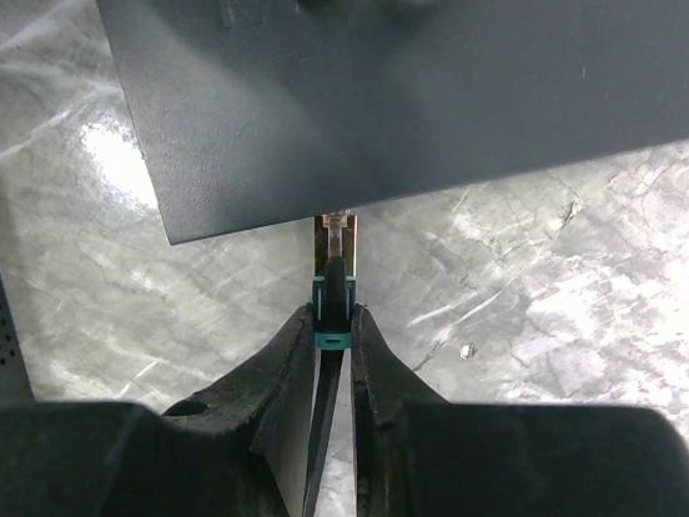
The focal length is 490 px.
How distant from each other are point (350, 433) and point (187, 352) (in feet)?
0.20

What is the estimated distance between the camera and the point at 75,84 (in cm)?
12.8

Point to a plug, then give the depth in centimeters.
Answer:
(337, 287), 13.9 centimeters

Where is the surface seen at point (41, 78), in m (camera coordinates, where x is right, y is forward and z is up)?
(-0.078, 0.126, 0.047)

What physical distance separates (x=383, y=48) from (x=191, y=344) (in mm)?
103

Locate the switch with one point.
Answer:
(441, 73)

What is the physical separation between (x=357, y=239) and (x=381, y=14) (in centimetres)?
6.3

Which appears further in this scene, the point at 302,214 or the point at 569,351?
the point at 569,351

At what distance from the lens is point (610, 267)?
16.0cm

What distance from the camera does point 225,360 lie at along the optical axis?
0.16 metres

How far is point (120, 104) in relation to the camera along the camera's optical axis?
13.0 cm

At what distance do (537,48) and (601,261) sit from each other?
0.08 metres

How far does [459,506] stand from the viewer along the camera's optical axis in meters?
0.03

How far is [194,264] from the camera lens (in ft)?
0.48

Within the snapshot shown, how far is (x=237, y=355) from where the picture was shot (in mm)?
156

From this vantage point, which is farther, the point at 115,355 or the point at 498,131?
the point at 115,355

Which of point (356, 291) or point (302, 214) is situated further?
point (356, 291)

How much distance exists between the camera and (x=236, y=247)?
145mm

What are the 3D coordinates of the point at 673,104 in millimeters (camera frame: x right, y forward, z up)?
(82, 120, 38)
